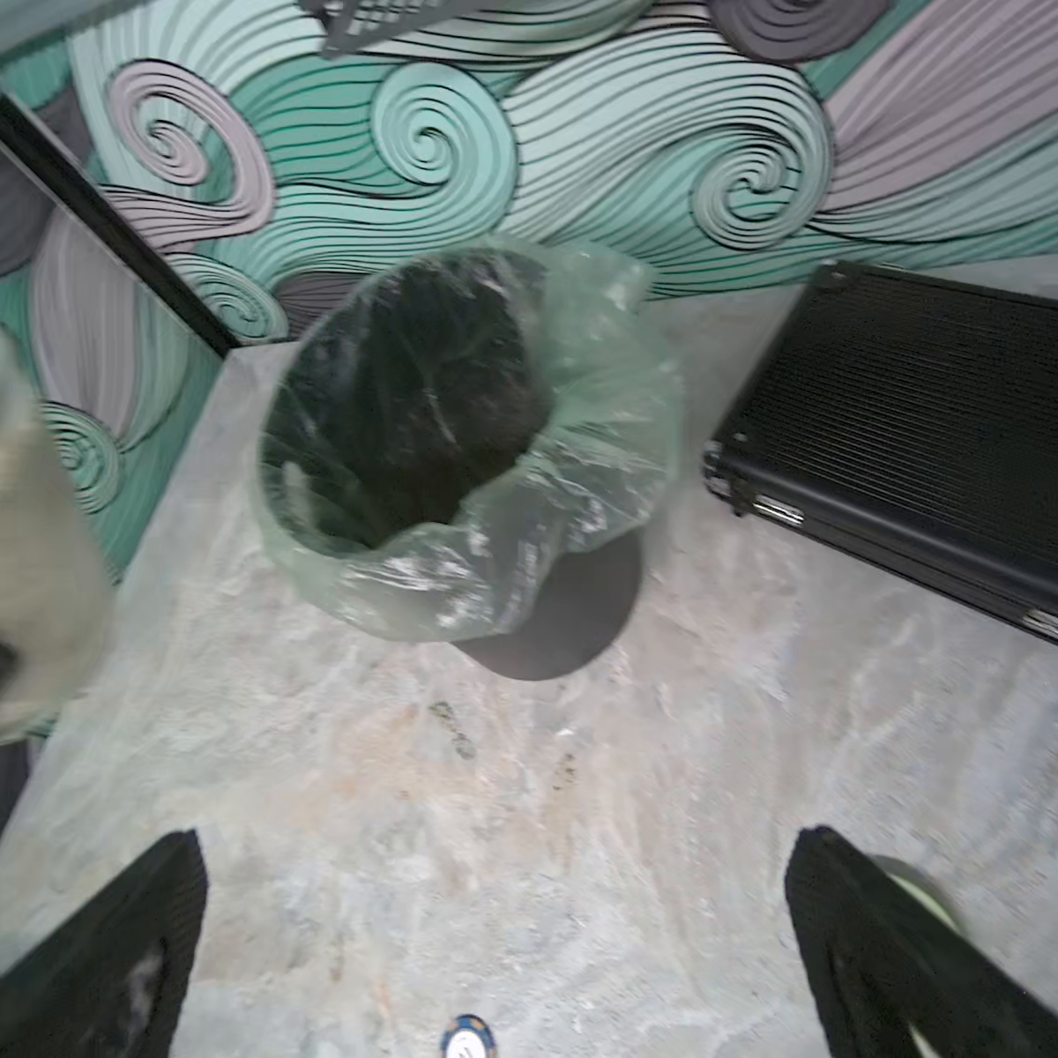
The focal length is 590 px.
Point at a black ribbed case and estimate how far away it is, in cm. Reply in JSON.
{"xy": [1015, 458], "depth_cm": 38.5}
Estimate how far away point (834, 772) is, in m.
0.39
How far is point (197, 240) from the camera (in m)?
0.75
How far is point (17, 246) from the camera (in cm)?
66.6
